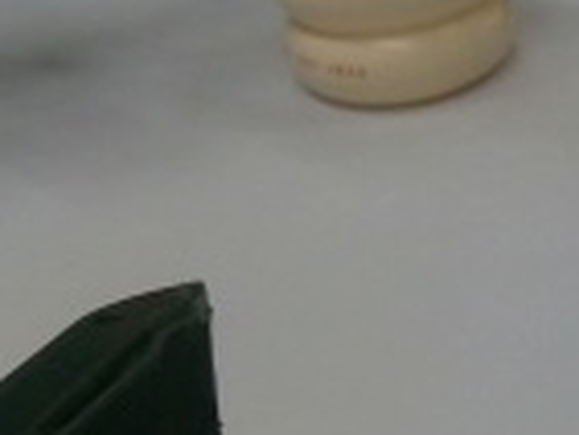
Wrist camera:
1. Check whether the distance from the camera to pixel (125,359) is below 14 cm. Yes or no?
yes
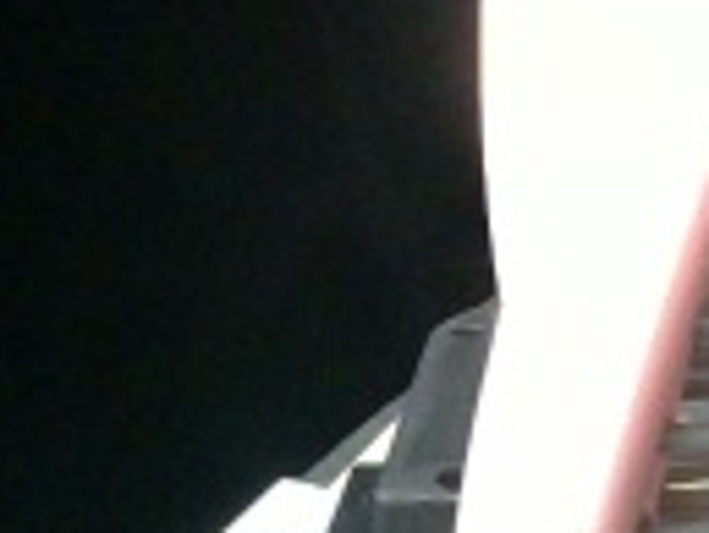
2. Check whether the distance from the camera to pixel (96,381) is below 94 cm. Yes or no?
no
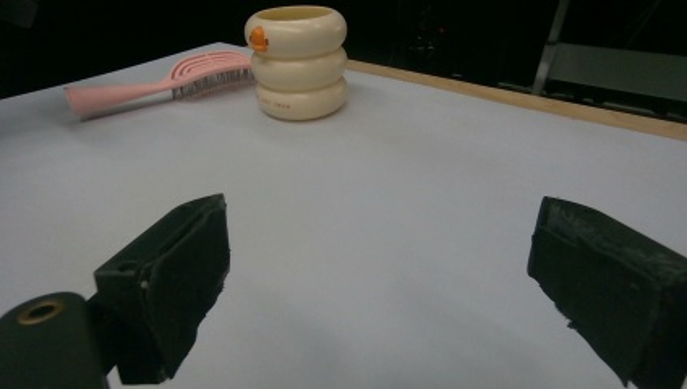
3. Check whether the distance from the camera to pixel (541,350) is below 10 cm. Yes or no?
no
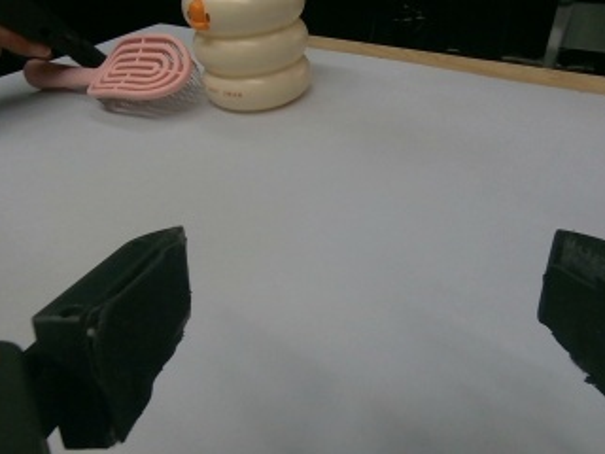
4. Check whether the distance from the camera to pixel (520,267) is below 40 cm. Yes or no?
yes
